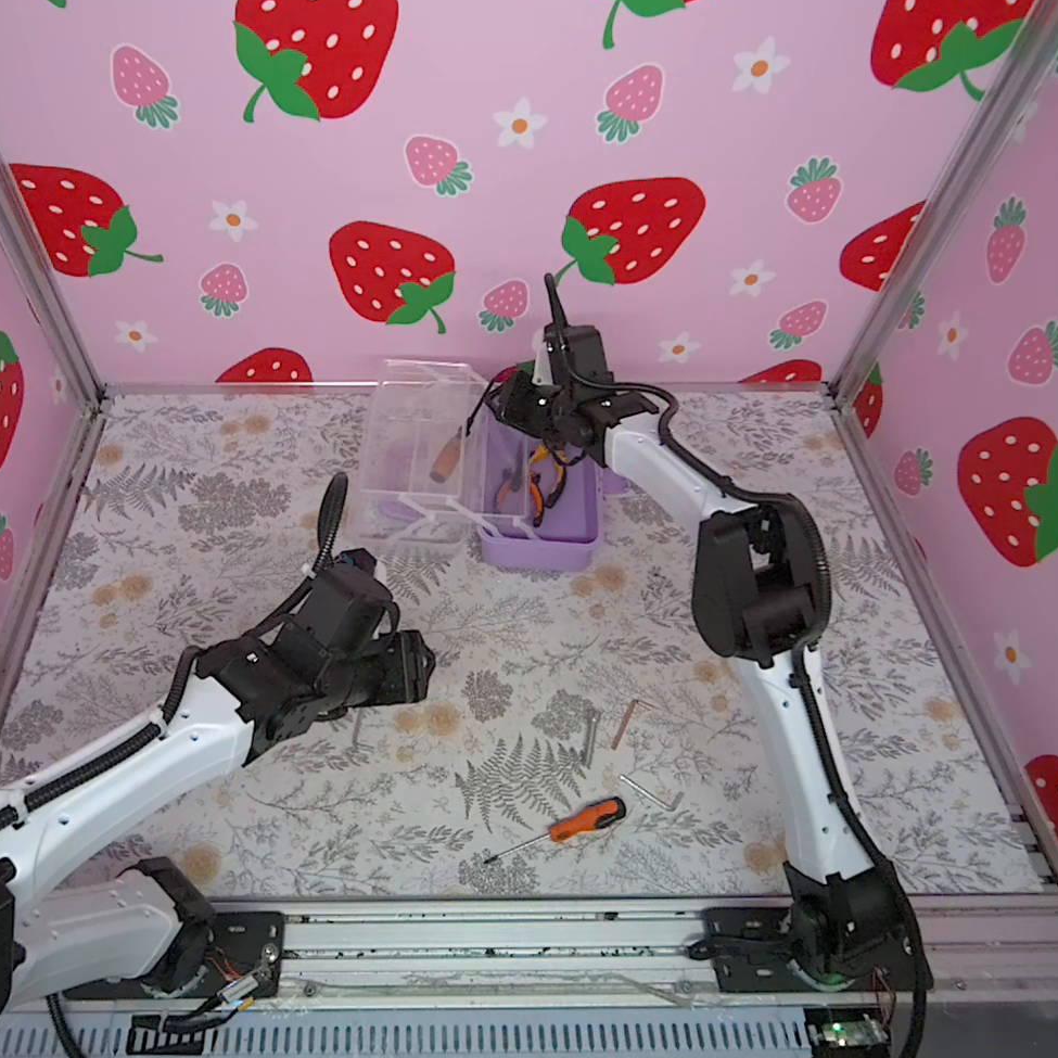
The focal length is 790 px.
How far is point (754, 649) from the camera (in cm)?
66.2
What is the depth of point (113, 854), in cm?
81.7
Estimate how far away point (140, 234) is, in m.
1.075
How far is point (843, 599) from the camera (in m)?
1.006
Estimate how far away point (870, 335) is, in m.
1.181
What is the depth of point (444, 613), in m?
0.997
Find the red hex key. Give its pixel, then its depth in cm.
(619, 736), 89.4 cm
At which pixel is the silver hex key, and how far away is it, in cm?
(634, 785), 85.7 cm
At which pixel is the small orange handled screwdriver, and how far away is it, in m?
(614, 808), 0.825 m
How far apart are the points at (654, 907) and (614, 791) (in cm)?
11.3
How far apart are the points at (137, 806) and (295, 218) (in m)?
0.779
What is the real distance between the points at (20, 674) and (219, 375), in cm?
52.7
